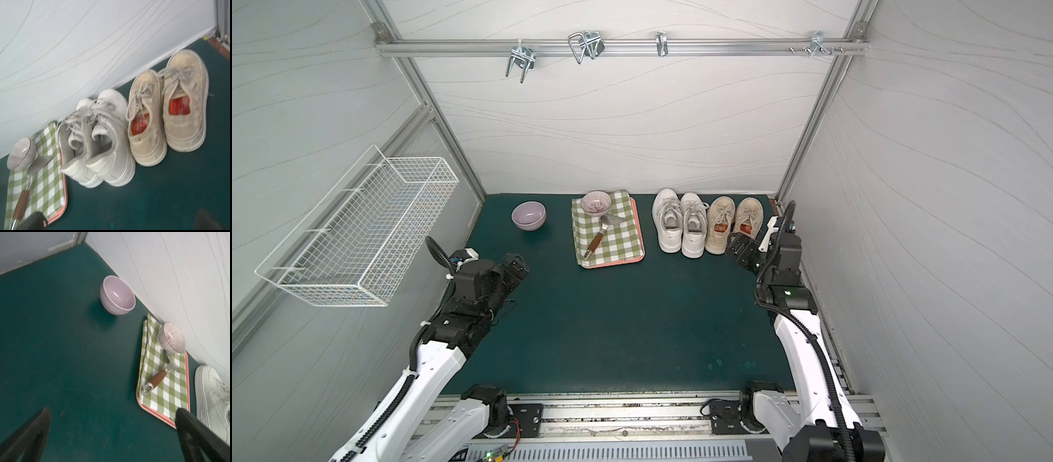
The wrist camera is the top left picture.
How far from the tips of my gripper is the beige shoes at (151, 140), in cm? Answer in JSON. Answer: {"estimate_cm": 23.0}
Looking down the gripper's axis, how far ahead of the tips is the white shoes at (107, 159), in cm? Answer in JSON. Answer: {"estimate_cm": 18.3}
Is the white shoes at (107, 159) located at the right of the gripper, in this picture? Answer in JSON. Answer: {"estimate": false}
